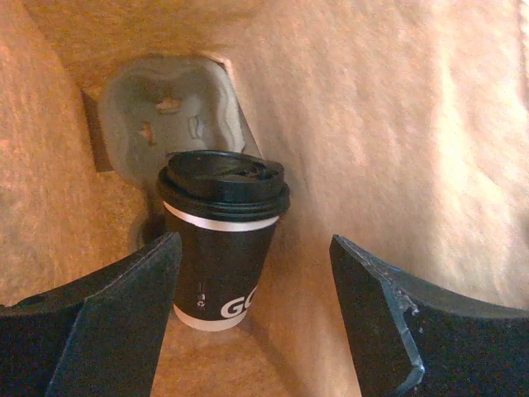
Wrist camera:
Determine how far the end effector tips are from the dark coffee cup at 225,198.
about 34 mm
